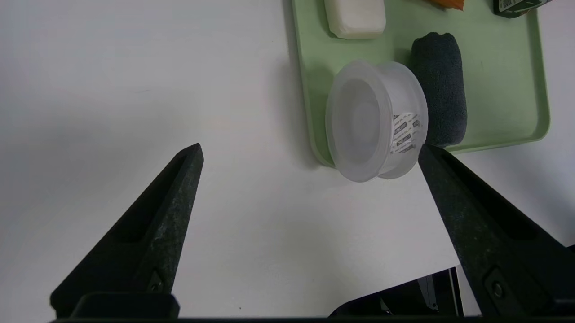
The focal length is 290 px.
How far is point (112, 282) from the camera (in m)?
0.064
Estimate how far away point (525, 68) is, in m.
0.409
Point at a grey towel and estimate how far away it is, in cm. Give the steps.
Position in the image: (434, 65)
Edge pixels: (430, 32), (447, 145)
Apparent size = sqrt((447 - 430)^2 + (145 - 32)^2) = 114 px
True size: about 12.1 cm
Depth = focal length * true size / apparent size = 290 * 12.1 / 114 = 30.8 cm
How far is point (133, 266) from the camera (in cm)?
6.7
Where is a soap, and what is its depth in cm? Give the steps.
Position in the image: (356, 16)
Edge pixels: (327, 19), (385, 19)
Apparent size = 385 - 327 = 58 px
True size: about 6.0 cm
Depth = focal length * true size / apparent size = 290 * 6.0 / 58 = 30.0 cm
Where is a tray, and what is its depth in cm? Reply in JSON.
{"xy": [497, 39], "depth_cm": 39.3}
